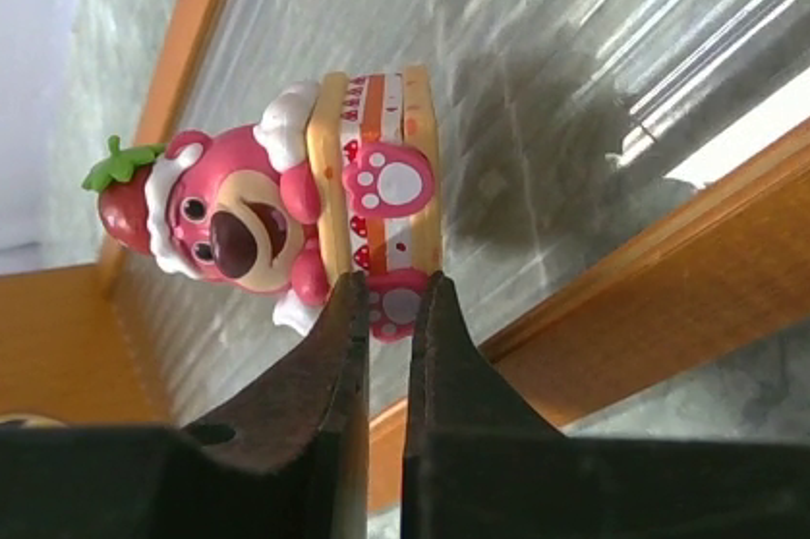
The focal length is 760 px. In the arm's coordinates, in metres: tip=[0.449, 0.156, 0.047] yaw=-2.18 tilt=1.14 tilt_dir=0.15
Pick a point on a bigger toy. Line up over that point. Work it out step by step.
Bigger toy: at (316, 194)
Where the gripper would land: (530, 271)
Offset right in the image ≈ -0.003 m
Offset up in the image ≈ 0.021 m
Image right, in the arm's axes = (cos(yaw), sin(yaw)) = (cos(-2.18), sin(-2.18)) = (-0.572, -0.820)
Image up, in the arm's axes = (-sin(yaw), cos(yaw)) = (0.820, -0.572)
Move = offset right * image right + offset up * image up = -0.003 * (-0.572, -0.820) + 0.021 * (0.820, -0.572) = (0.019, -0.010) m
New position = tip + move = (0.449, 0.156) + (0.019, -0.010) = (0.468, 0.146) m
Length of the move = sqrt(0.019^2 + (-0.010)^2) = 0.021 m
Lined up already (within 0.02 m)? 0.021 >= 0.02, so no
